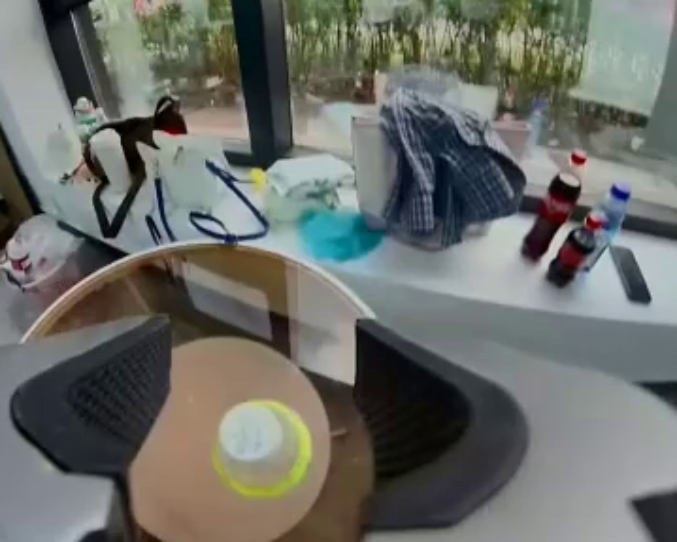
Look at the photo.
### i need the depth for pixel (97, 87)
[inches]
28.7in

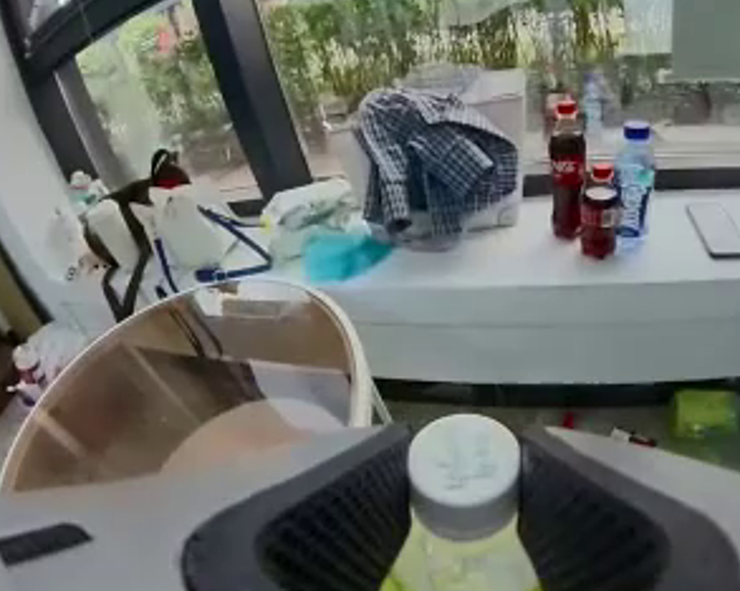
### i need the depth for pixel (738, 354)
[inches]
19.8in

